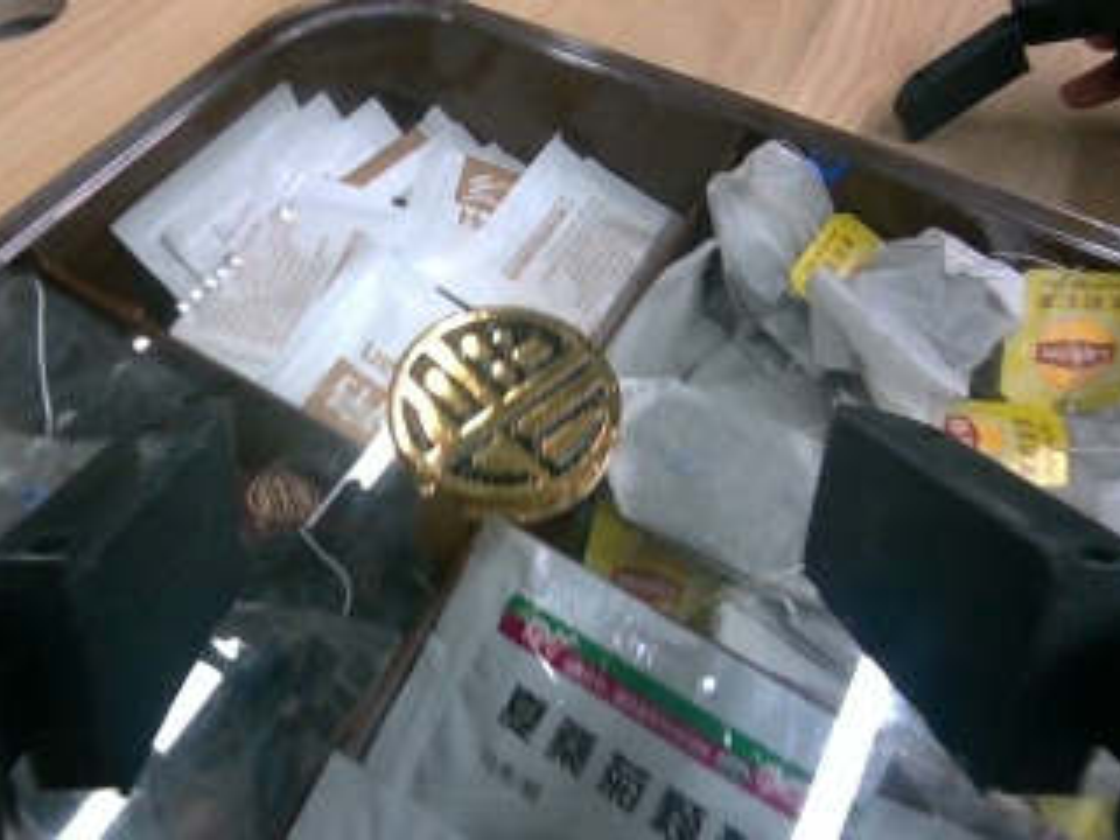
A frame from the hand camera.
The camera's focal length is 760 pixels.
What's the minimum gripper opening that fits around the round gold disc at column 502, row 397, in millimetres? 32 mm
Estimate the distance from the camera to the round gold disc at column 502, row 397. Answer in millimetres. 107 mm
